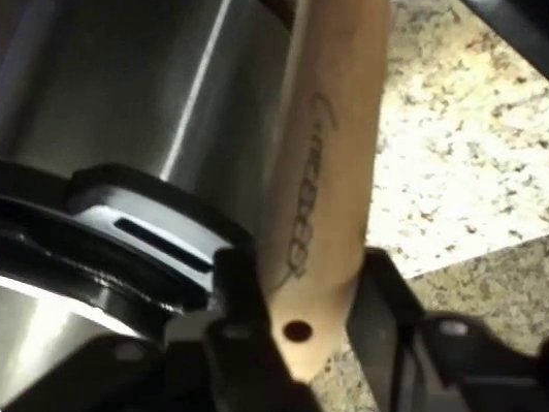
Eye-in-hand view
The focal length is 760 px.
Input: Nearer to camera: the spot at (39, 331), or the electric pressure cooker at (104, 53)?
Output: the electric pressure cooker at (104, 53)
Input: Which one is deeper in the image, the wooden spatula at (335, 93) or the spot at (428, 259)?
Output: The spot at (428, 259) is more distant.
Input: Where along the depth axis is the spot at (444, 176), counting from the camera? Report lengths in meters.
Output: It's 0.514 meters away.
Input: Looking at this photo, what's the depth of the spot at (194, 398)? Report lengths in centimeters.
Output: It's 11.9 centimeters away.
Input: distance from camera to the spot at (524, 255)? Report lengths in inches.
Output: 21.6 inches, roughly.
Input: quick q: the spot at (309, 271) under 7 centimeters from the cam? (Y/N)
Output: N
